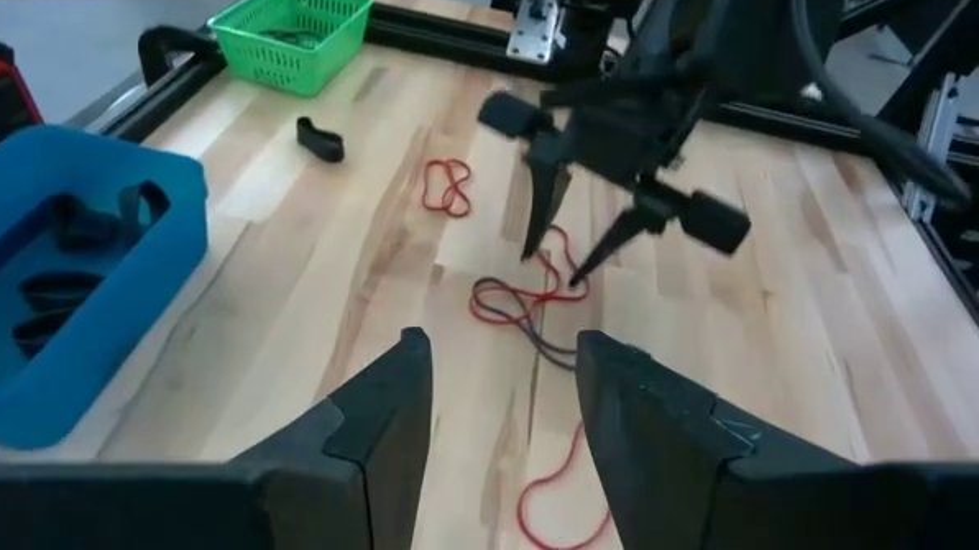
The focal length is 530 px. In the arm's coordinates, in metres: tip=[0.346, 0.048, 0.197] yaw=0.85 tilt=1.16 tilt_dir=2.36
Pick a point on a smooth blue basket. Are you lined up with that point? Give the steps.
Smooth blue basket: at (10, 401)
Going straight down, the gripper lands: below the image
Error right in the image: about -0.191 m
Error up in the image: about 0.058 m
Image right, in the arm's axes = (cos(yaw), sin(yaw)) = (cos(0.85), sin(0.85)) = (0.660, 0.751)
Image up, in the arm's axes = (-sin(yaw), cos(yaw)) = (-0.751, 0.660)
Move = error right * image right + error up * image up = -0.191 * (0.660, 0.751) + 0.058 * (-0.751, 0.660) = (-0.170, -0.105) m
New position = tip + move = (0.346, 0.048) + (-0.170, -0.105) = (0.176, -0.057) m
Distance to move = sqrt((-0.170)^2 + (-0.105)^2) = 0.200 m
Lined up (within 0.02 m)? 0.200 >= 0.02, so no
